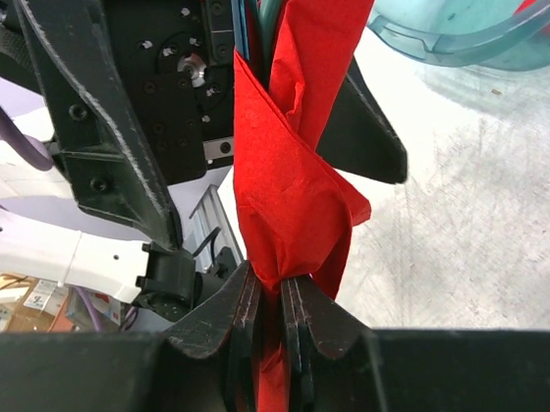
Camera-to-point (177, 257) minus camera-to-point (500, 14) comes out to five inches.
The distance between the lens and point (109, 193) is six inches.
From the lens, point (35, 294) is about thirty-two inches away.
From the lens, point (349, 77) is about six inches away.
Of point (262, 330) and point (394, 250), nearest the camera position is point (262, 330).
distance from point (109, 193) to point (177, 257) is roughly fourteen inches
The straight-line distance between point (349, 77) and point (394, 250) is ten inches.
